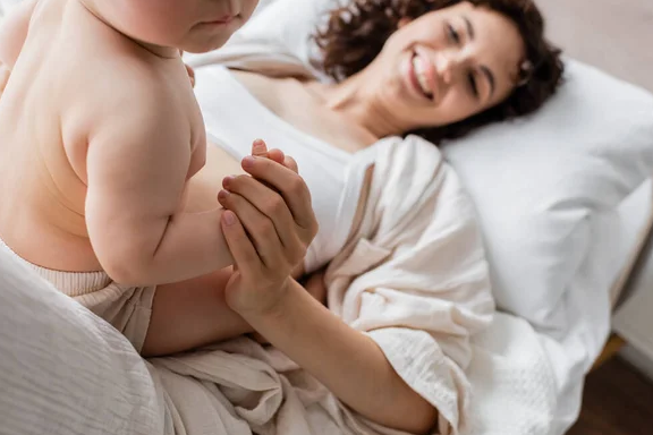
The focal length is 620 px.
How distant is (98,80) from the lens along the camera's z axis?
47 cm

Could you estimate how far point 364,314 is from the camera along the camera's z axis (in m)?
0.85

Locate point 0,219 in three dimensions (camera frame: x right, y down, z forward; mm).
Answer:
(-303, 2, 573)

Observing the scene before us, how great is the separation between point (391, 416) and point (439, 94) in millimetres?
586

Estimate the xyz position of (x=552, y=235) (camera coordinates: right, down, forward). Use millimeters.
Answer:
(375, 29, 1024)

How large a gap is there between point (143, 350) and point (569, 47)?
1.18 metres

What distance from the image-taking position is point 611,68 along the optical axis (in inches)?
53.7

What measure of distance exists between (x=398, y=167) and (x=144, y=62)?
0.57 meters

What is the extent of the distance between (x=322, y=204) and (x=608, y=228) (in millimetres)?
582

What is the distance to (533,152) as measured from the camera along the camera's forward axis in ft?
3.55

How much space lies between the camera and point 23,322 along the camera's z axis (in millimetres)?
412

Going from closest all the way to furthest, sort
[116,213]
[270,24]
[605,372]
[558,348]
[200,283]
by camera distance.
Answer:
[116,213] → [200,283] → [558,348] → [270,24] → [605,372]

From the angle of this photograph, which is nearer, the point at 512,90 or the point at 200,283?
the point at 200,283

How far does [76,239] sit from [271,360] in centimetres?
31

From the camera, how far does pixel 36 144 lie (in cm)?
51

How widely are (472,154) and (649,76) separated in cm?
50

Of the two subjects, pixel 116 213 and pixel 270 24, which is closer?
pixel 116 213

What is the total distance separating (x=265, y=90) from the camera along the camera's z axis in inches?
43.3

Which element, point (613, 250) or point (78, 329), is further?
point (613, 250)

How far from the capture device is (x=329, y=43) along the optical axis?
1301mm

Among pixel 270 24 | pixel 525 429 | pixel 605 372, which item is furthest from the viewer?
pixel 605 372

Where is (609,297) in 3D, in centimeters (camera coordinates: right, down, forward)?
(55, 15, 120)

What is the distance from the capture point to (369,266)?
0.93 m
